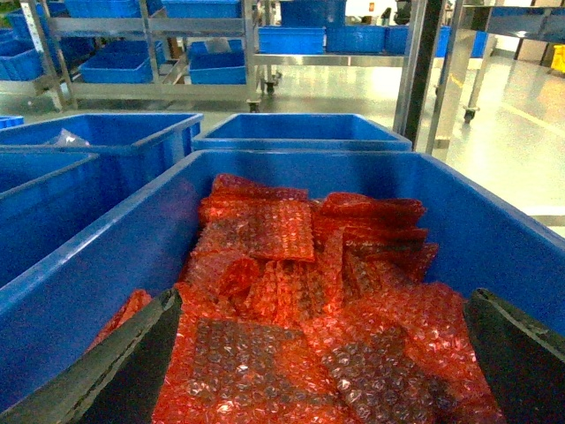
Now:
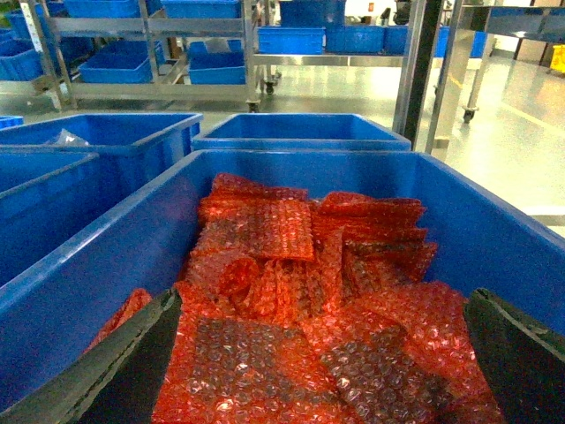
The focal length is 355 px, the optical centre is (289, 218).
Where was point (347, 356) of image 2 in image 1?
[347, 357]
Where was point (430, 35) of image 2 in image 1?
[431, 35]
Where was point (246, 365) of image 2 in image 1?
[247, 366]
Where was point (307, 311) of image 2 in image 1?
[308, 312]
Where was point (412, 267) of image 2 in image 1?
[413, 267]
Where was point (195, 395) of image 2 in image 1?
[195, 397]
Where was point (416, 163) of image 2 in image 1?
[416, 164]
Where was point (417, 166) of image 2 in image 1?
[417, 166]
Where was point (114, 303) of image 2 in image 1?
[113, 304]
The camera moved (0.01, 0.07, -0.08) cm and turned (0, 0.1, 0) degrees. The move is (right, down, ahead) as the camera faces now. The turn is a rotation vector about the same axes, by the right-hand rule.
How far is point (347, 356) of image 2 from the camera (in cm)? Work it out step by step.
In image 1: (347, 357)
Lens distortion: small
Corrected for the turn = (347, 357) rotated by (0, -0.1, 0) degrees = (346, 357)
Parallax in x = 346 - 347 = -1 px, too small to triangulate
Depth ≈ 24.3 cm
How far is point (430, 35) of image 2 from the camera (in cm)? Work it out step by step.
In image 1: (431, 35)
Lens distortion: small
Corrected for the turn = (431, 35) rotated by (0, -0.1, 0) degrees = (430, 35)
Parallax in x = 430 - 430 = 0 px, too small to triangulate
Depth ≈ 71.5 cm
